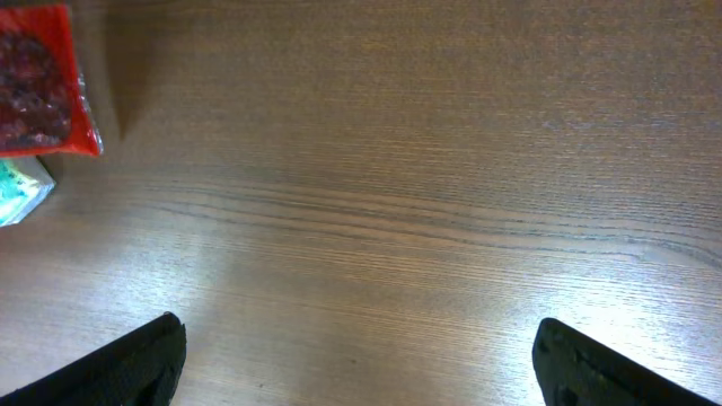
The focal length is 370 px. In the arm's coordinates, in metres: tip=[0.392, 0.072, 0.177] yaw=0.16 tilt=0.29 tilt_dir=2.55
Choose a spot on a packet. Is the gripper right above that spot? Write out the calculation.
Packet: at (46, 122)
Where the gripper would land: (413, 193)
Gap right in the picture ≈ -0.274 m
Gap up in the picture ≈ 0.051 m
Picture right, in the arm's axes = (cos(yaw), sin(yaw)) = (cos(0.16), sin(0.16)) = (0.987, 0.159)
Picture up, in the arm's axes = (-sin(yaw), cos(yaw)) = (-0.159, 0.987)
Move = gap right × picture right + gap up × picture up = -0.274 × (0.987, 0.159) + 0.051 × (-0.159, 0.987) = (-0.279, 0.007) m
Goal = tip + move = (0.392, 0.072) + (-0.279, 0.007) = (0.113, 0.079) m
Distance to move = √((-0.279)² + 0.007²) = 0.279 m
Lined up (within 0.02 m)? 0.279 ≥ 0.02, so no
